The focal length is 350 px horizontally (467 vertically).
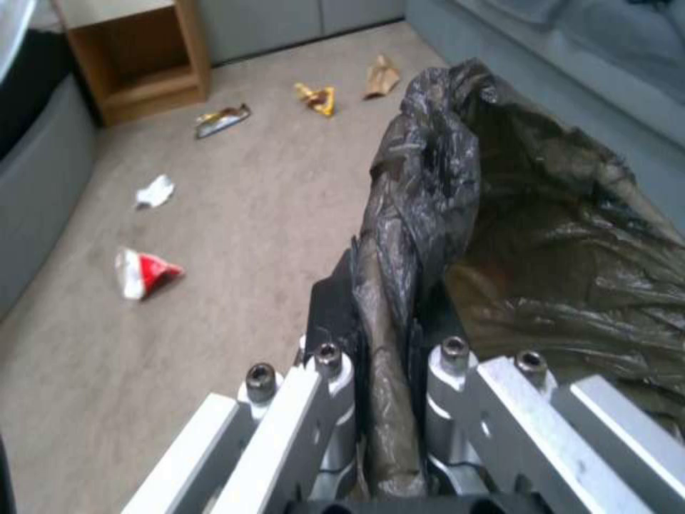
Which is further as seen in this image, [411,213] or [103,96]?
[103,96]

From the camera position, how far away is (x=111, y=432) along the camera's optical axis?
0.581 m

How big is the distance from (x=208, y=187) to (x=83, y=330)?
434 mm

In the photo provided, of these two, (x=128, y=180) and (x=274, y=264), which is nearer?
(x=274, y=264)

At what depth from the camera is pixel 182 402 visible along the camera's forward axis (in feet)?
1.972

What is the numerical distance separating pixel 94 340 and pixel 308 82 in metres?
1.023

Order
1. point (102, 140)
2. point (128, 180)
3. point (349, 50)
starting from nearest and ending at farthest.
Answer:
point (128, 180)
point (102, 140)
point (349, 50)

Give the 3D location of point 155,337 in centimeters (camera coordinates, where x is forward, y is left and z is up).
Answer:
(69.4, 37.2, -11.1)

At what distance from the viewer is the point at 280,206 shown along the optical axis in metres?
0.929

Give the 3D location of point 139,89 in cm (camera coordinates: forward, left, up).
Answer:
(138.6, 81.1, 52.2)

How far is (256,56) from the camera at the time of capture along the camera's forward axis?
5.429 feet

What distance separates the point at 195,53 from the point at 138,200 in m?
0.587

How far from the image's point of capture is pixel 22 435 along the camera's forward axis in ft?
1.970

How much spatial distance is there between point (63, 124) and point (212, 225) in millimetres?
584

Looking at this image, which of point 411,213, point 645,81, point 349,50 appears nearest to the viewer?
point 411,213

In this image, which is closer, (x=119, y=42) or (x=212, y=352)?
(x=212, y=352)

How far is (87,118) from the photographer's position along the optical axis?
1196 millimetres

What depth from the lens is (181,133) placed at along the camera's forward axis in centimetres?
126.0

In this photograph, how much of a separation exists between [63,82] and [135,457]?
1.068 meters

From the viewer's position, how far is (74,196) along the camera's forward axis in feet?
3.416

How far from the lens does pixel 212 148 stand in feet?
3.815

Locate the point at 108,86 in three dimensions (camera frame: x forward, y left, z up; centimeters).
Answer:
(138.2, 93.3, 53.2)

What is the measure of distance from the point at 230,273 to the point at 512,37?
851 millimetres
